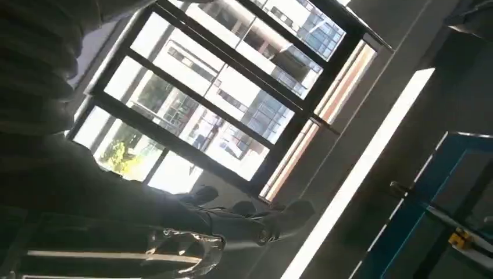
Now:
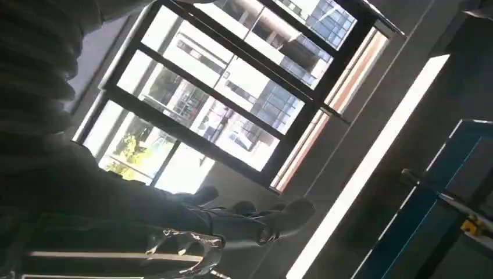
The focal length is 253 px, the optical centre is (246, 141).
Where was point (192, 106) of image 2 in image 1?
[182, 113]
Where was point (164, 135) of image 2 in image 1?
[154, 143]
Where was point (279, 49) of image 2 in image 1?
[271, 59]
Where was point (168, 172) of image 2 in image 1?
[156, 180]
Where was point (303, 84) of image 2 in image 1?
[293, 94]
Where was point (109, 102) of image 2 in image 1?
[95, 107]
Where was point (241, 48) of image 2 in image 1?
[232, 57]
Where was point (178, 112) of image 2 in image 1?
[169, 119]
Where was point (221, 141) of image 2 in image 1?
[211, 149]
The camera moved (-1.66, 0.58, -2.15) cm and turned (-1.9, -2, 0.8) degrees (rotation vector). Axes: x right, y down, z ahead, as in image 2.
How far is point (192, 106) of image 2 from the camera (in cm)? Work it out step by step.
In image 1: (182, 113)
Lens distortion: small
Corrected for the turn = (182, 113) rotated by (1.9, 2, -0.8) degrees = (191, 106)
Shift in x = 191 − 192 = -1 px, too small to triangulate
Depth ≈ 289.0 cm
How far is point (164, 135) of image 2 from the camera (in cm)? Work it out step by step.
In image 1: (154, 143)
Lens distortion: small
Corrected for the turn = (154, 143) rotated by (1.9, 2, -0.8) degrees = (164, 136)
Shift in y = 136 − 135 = 1 px, too small to triangulate
Depth ≈ 290.1 cm
